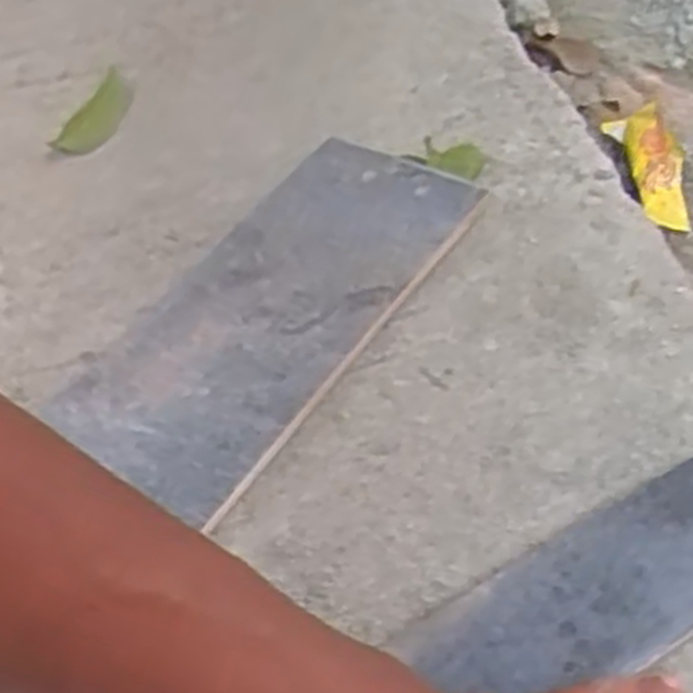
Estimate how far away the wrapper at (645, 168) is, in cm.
75.1
